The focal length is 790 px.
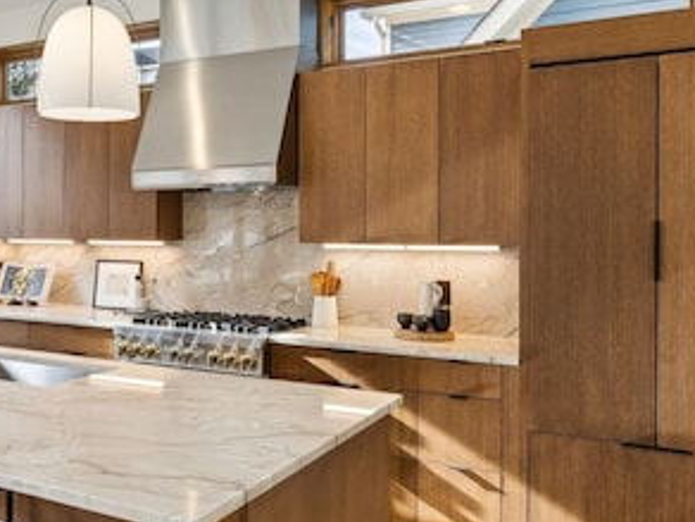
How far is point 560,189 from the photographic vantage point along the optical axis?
3.35 m

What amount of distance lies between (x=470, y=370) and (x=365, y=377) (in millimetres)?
466

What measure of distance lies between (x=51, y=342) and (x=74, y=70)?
260 centimetres

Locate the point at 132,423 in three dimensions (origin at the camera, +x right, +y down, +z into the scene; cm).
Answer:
(-57, 43, 200)

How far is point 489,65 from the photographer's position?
147 inches

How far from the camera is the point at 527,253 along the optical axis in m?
3.40

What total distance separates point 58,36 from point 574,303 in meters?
2.22

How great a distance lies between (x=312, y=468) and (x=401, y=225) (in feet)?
6.79

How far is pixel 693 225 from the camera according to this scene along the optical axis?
3.17 meters

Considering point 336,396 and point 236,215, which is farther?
point 236,215

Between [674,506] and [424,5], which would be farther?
[424,5]

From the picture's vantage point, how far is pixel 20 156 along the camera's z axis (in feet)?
16.0

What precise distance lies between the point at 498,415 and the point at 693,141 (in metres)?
1.29

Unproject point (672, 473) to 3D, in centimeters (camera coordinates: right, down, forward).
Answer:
(116, 78, 321)

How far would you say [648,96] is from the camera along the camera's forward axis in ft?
10.6

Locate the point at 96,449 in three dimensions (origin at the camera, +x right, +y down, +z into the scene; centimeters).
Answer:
(-58, 43, 174)

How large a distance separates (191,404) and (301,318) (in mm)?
2204

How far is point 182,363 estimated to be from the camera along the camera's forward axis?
13.1 feet

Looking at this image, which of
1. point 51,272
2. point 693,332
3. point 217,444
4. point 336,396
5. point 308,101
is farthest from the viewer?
point 51,272

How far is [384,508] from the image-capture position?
8.05 feet

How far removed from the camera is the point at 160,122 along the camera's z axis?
169 inches

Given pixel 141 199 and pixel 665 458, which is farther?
pixel 141 199

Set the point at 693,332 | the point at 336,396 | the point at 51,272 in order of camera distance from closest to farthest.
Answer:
the point at 336,396
the point at 693,332
the point at 51,272
